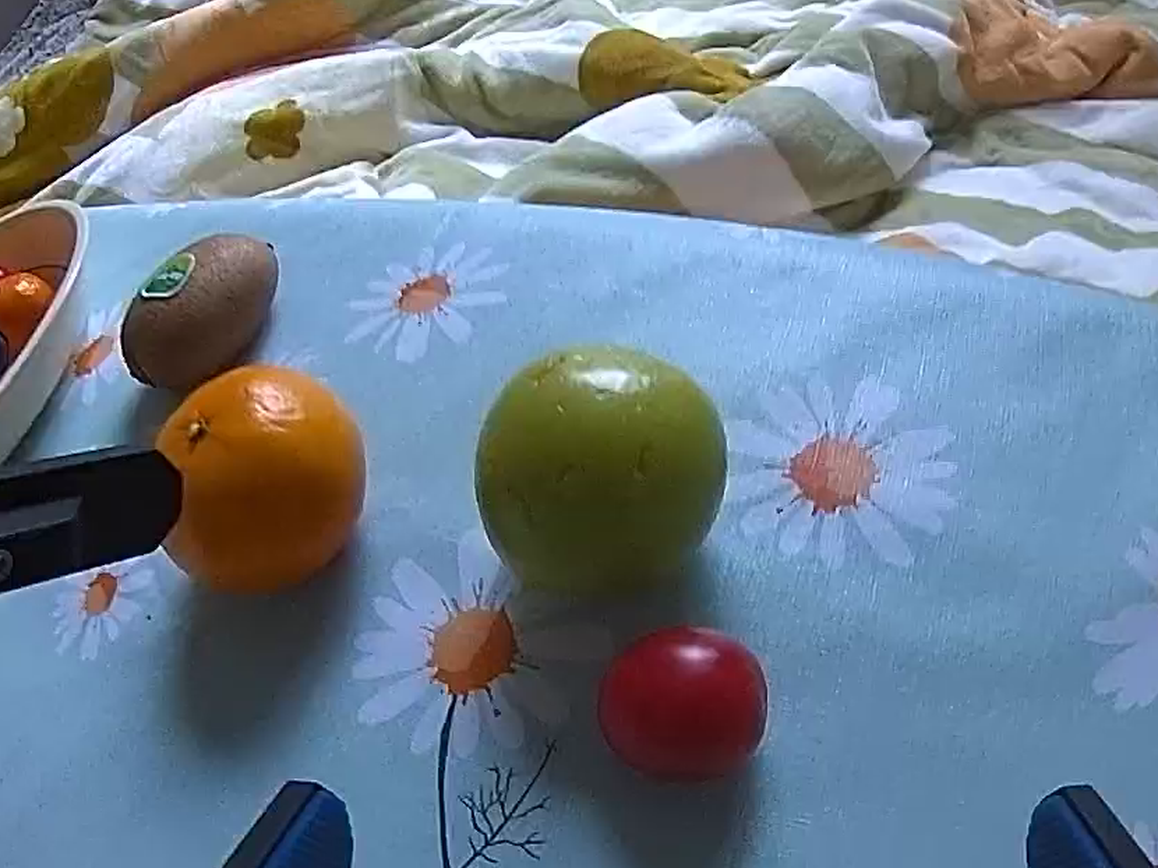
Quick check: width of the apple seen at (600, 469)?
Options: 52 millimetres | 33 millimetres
52 millimetres
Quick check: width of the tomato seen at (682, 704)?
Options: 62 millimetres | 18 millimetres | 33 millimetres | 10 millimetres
33 millimetres
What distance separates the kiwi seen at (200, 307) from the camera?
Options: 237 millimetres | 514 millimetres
237 millimetres
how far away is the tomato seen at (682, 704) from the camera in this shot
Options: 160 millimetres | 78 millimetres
160 millimetres
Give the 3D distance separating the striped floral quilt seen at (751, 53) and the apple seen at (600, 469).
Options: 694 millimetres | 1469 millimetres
694 millimetres
